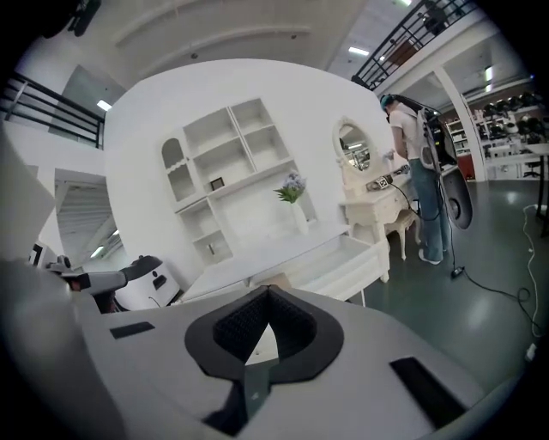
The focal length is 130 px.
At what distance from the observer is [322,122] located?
114.6 centimetres

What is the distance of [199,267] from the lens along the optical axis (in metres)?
1.122

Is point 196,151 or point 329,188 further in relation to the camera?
point 329,188

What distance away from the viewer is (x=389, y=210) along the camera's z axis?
0.822 metres

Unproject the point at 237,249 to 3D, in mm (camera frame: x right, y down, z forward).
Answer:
(-280, 245, 1031)

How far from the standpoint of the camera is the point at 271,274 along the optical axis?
0.645 meters

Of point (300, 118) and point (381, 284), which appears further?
point (300, 118)

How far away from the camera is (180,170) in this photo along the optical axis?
85.9 cm

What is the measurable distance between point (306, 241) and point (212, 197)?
0.764 metres

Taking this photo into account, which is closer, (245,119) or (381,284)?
(381,284)

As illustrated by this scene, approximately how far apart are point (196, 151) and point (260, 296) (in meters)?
1.293

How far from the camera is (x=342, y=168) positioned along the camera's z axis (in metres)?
1.194

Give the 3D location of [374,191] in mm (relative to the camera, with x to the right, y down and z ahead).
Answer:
(939, -260, 987)

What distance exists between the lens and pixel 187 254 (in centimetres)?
110.5

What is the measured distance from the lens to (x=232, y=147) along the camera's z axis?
96.2cm

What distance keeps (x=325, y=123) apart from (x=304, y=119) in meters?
0.237

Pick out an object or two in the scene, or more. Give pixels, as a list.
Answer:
- open drawer (344, 262)

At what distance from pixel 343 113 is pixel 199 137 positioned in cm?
159.9
